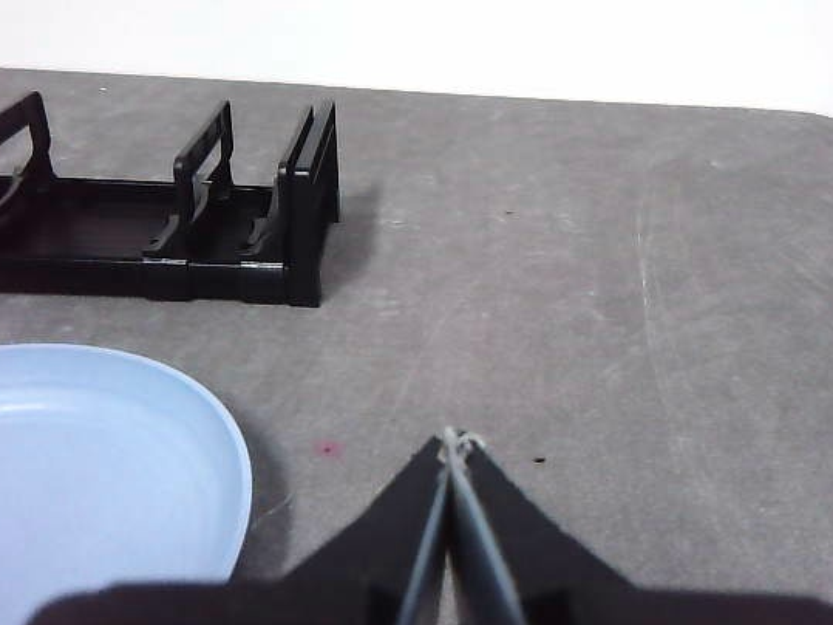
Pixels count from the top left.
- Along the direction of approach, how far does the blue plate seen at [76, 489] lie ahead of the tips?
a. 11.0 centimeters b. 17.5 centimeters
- a. 11.0 centimeters
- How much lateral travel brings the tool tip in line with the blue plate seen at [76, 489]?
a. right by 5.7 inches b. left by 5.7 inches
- b. left by 5.7 inches
